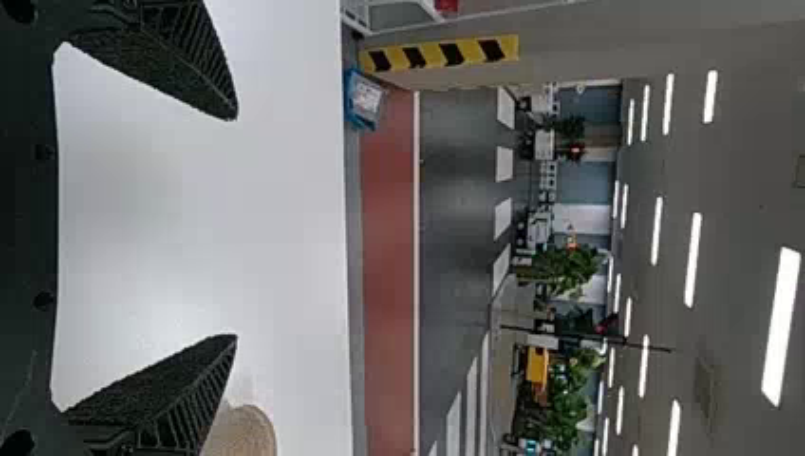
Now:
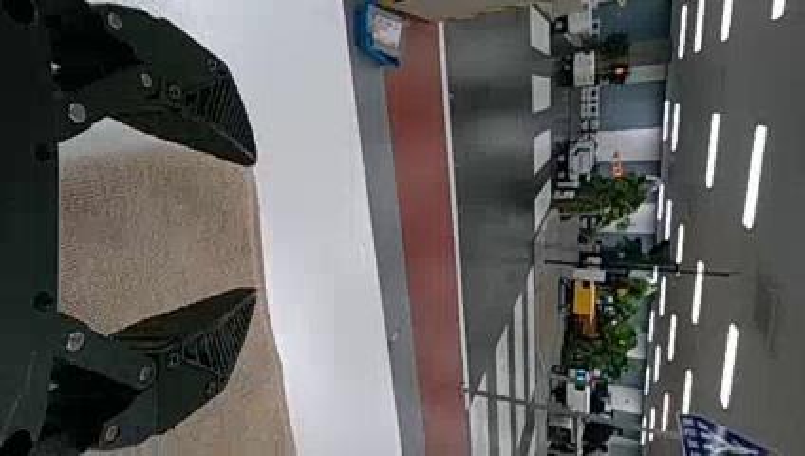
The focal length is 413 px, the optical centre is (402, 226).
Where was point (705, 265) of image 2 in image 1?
[650, 339]
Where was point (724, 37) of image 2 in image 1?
[665, 131]
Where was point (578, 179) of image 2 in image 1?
[535, 247]
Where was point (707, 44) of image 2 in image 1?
[651, 135]
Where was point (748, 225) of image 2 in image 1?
[689, 303]
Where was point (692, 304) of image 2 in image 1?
[638, 379]
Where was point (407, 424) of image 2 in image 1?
out of view
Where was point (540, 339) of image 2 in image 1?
[492, 406]
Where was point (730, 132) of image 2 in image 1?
[671, 215]
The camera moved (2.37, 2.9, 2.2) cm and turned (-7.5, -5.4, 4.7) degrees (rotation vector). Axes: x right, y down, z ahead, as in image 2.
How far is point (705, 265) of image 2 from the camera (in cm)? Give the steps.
In image 1: (650, 339)
Lens distortion: small
With the camera's turn undone = (650, 339) rotated by (7.5, 5.4, -4.7) degrees = (706, 265)
Disparity in x = 706 - 705 = 1 px, too small to triangulate
Estimated depth ~ 723.9 cm
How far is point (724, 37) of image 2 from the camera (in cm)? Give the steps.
In image 1: (665, 131)
Lens distortion: small
With the camera's turn undone = (665, 131) rotated by (7.5, 5.4, -4.7) degrees = (725, 37)
Disparity in x = 725 - 724 = 1 px, too small to triangulate
Estimated depth ~ 666.0 cm
